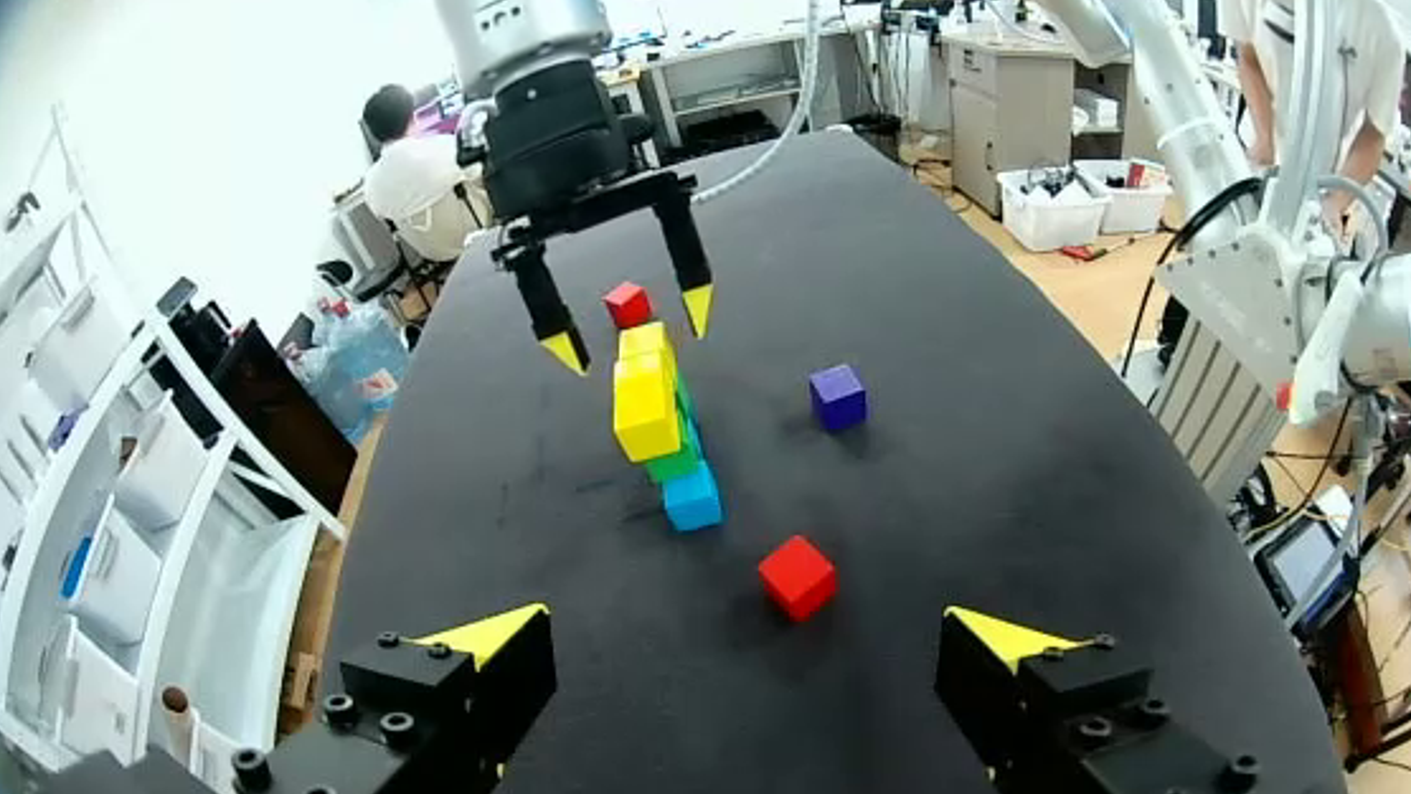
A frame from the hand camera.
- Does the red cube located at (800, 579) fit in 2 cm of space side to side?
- no
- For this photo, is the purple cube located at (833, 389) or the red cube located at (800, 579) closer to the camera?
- the red cube
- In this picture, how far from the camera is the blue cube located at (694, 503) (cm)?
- 32.2 cm
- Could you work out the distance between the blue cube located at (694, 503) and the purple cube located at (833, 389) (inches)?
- 4.8 in
